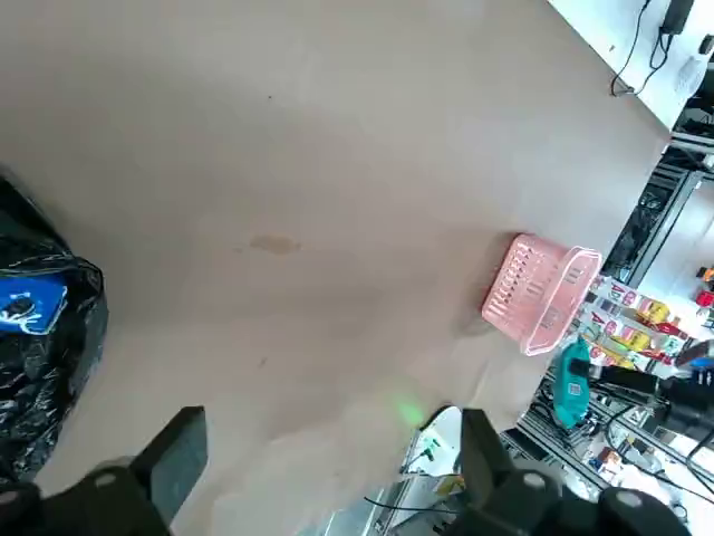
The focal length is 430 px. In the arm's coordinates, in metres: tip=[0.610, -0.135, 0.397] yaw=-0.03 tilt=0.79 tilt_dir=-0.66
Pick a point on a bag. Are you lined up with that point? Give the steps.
Bag: pixel (46, 369)
Where the gripper would land if lowered straight down: (97, 159)
Gap right in the image ≈ -0.113 m
Gap up in the image ≈ -0.197 m
Image right, in the arm's axes = (cos(yaw), sin(yaw)) = (cos(-0.03), sin(-0.03)) = (1.000, -0.030)
Image up, in the arm's axes = (-sin(yaw), cos(yaw)) = (0.030, 1.000)
Move = gap right · image right + gap up · image up = -0.113 · (1.000, -0.030) + (-0.197) · (0.030, 1.000) = (-0.119, -0.194) m
Target = tip + move = (0.610, -0.135) + (-0.119, -0.194) = (0.491, -0.329) m
Length of the move = √((-0.119)² + (-0.194)²) = 0.228 m
Lined up (within 0.02 m)? 0.228 ≥ 0.02, so no
